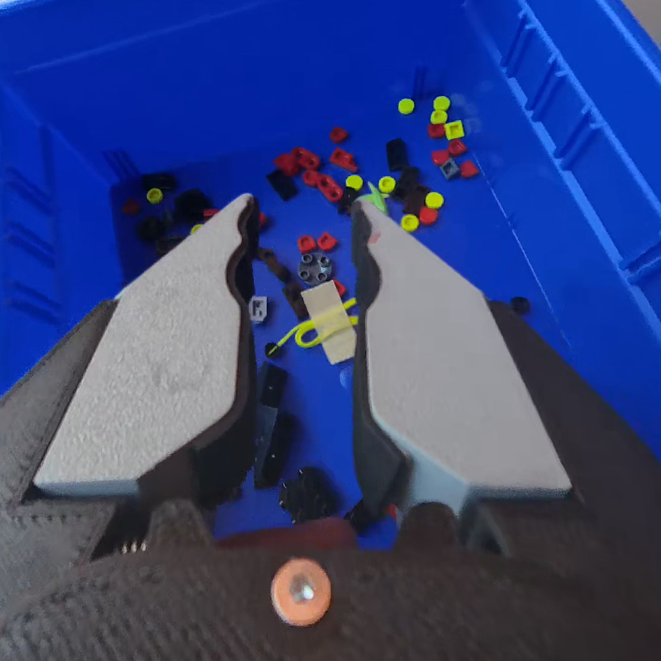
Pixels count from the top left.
### Find the depth of the blue bin at (610, 144). (in cm) Roughly is fine.
15

### Find the depth of pixel (653, 229). (in cm) Roughly is fine.
15

### Find the depth of pixel (633, 396). (in cm) Roughly is fine.
19

### Find the depth of pixel (169, 240). (in cm) Roughly is fine.
23

### Find the depth of pixel (164, 438). (in cm) Roughly is fine.
7

### Find the depth of pixel (618, 385). (in cm) Roughly is fine.
19

